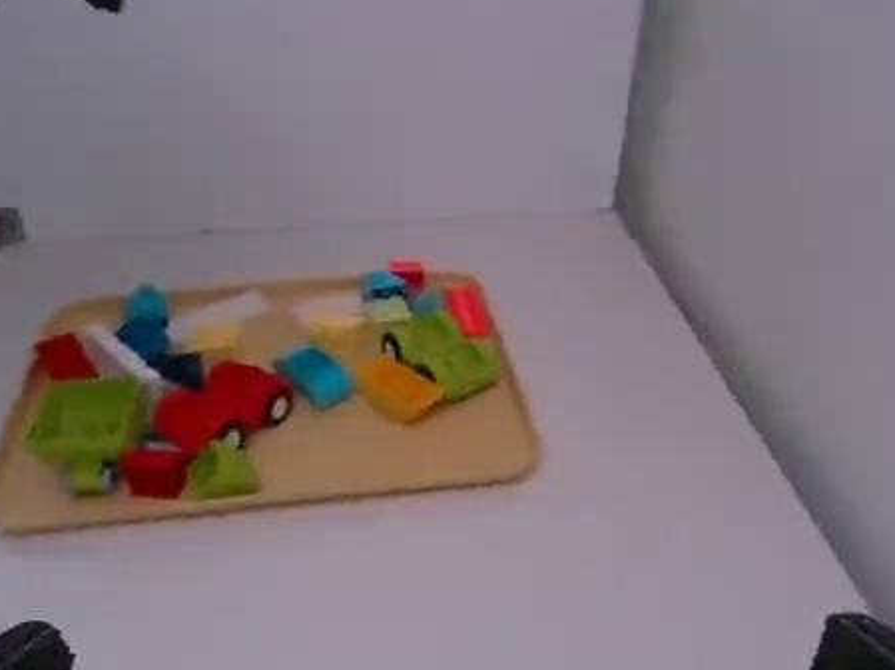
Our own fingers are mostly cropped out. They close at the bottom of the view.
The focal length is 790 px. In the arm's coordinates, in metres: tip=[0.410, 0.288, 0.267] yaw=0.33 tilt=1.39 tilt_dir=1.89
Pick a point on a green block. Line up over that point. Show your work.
Green block: at (222, 471)
Spot straight below the gripper: below the image
Offset right in the image ≈ -0.138 m
Offset up in the image ≈ 0.316 m
Image right, in the arm's axes = (cos(yaw), sin(yaw)) = (cos(0.33), sin(0.33)) = (0.946, 0.324)
Image up, in the arm's axes = (-sin(yaw), cos(yaw)) = (-0.324, 0.946)
Move = offset right × image right + offset up × image up = -0.138 × (0.946, 0.324) + 0.316 × (-0.324, 0.946) = (-0.233, 0.254) m
New position = tip + move = (0.410, 0.288) + (-0.233, 0.254) = (0.177, 0.542) m
Distance to move = √((-0.233)² + 0.254²) = 0.345 m
Already lined up (within 0.02 m)? 0.345 ≥ 0.02, so no
